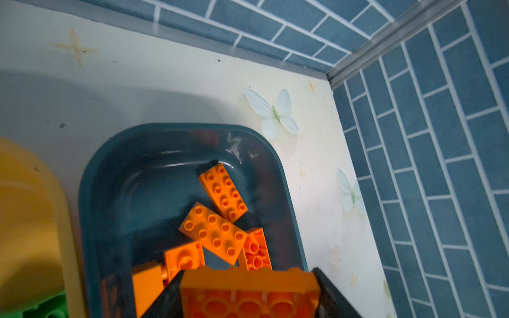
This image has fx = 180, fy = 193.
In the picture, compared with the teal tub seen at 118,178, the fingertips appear lower.
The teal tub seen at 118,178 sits 13.4 cm from the gripper's fingertips.
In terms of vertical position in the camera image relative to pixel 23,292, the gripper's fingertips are further up.
